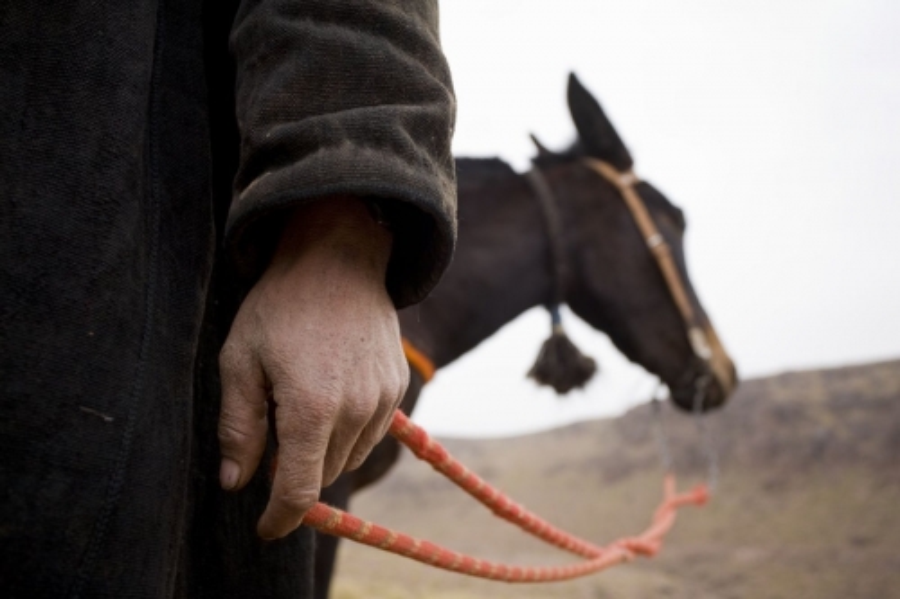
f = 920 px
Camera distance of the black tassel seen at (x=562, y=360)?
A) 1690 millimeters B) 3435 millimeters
A
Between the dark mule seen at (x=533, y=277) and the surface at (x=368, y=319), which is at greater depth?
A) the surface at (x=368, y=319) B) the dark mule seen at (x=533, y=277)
B
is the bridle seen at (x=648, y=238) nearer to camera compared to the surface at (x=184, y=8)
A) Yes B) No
B
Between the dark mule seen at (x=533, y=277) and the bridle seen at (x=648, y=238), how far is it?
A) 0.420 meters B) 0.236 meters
B
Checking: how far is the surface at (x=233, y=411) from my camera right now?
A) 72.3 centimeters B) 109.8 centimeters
A
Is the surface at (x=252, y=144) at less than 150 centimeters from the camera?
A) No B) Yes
B
